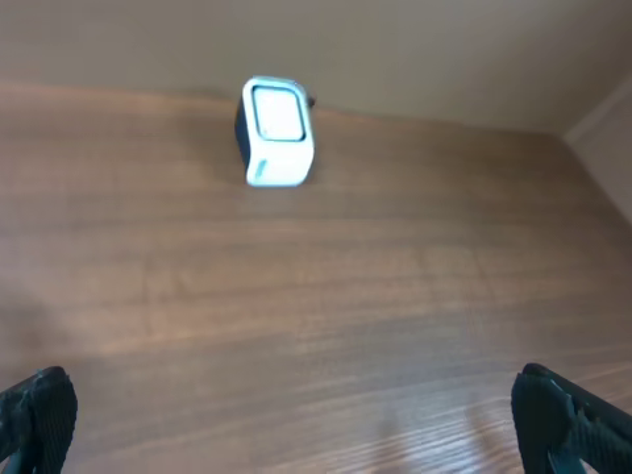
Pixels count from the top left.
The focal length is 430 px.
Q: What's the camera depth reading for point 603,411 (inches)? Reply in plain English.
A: Roughly 3.0 in.
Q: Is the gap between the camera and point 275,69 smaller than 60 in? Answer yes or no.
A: Yes.
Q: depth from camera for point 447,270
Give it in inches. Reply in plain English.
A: Point 447,270 sits about 24.5 in away.
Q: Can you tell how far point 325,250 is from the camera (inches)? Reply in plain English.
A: It's roughly 22.0 in from the lens.
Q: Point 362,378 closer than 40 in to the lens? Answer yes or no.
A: Yes.
